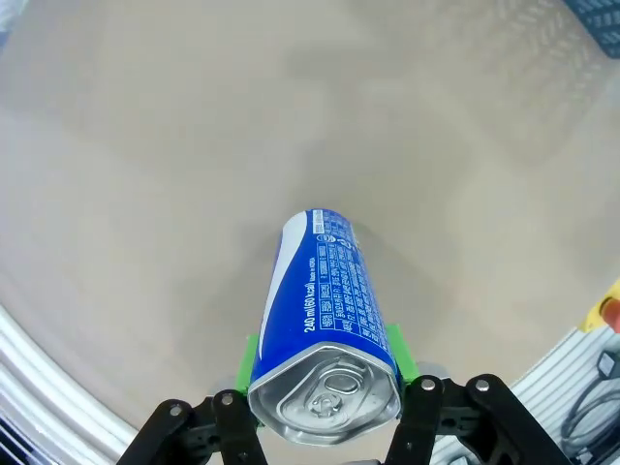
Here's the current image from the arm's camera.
- Report the depth value at the surface at (497, 113). No need to be exact.
- approx. 215 millimeters
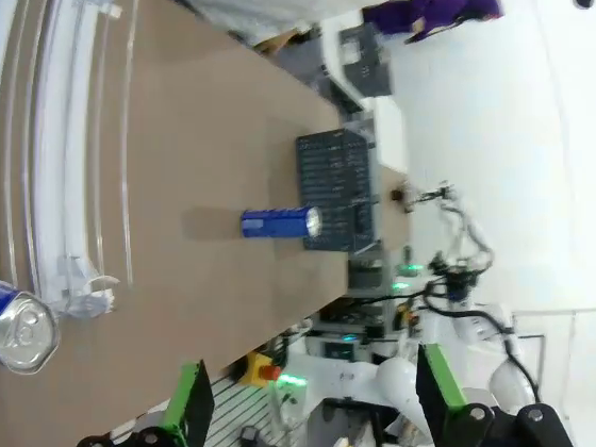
- Report the depth value at the surface at (532, 16). No need to be exact.
- approx. 3453 millimeters
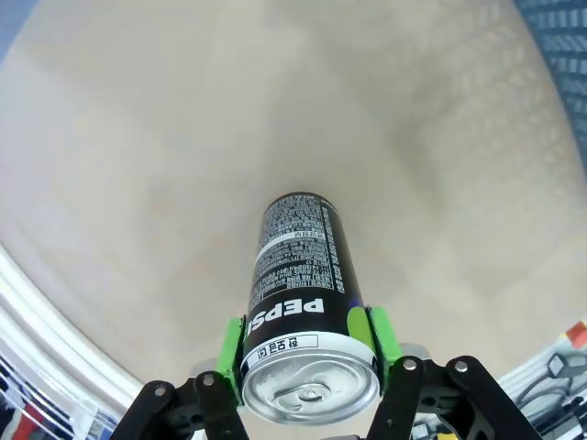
- Report the depth value at the surface at (526, 414). No need to be exact.
- approx. 602 millimeters
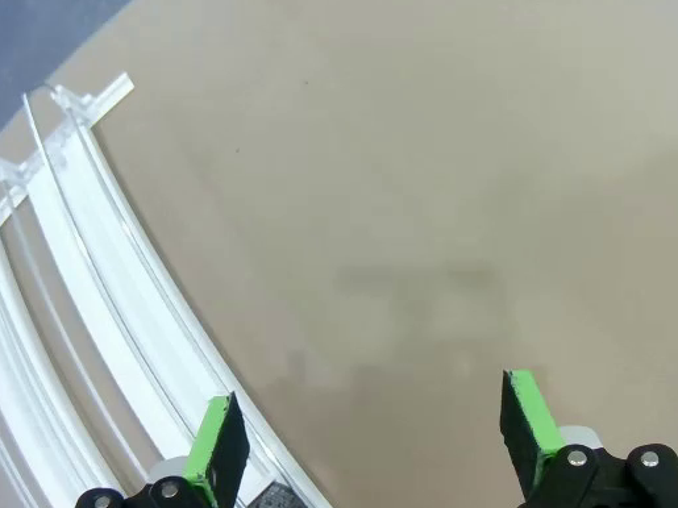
- Report the depth value at the surface at (225, 140). No need to be exact.
- approx. 273 millimeters
